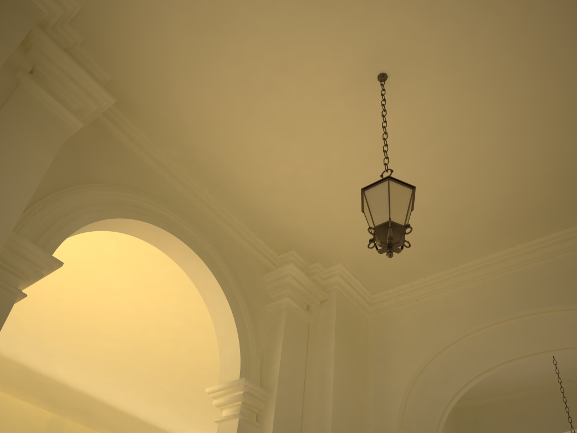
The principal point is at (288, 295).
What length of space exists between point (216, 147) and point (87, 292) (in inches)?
180

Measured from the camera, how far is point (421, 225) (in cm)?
698

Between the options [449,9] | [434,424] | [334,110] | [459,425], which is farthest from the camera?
[459,425]

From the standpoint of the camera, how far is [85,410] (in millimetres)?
14156

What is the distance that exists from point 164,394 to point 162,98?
343 inches

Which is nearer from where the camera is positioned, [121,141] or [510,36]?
[510,36]

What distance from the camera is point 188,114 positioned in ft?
19.2

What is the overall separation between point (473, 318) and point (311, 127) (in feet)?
11.9

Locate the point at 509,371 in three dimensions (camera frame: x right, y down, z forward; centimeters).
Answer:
(450, 156, 1004)

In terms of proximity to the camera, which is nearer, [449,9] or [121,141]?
[449,9]

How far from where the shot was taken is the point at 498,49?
4939 millimetres

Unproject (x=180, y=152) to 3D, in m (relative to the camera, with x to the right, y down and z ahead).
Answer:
(-1.39, -1.83, 6.33)

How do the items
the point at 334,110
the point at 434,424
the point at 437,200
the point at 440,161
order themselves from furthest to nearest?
the point at 434,424 → the point at 437,200 → the point at 440,161 → the point at 334,110

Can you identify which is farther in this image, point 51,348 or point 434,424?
point 51,348

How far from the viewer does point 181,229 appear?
6.27m

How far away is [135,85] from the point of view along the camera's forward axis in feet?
18.5

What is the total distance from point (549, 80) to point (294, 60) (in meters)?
2.66

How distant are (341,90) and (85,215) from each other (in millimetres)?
3061

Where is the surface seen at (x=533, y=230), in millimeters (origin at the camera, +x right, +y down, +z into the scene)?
(3417, -896, 6872)

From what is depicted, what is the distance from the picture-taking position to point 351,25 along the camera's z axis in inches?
192

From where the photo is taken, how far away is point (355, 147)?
6032 mm

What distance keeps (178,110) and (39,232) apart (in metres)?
2.23

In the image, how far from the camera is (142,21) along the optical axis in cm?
504
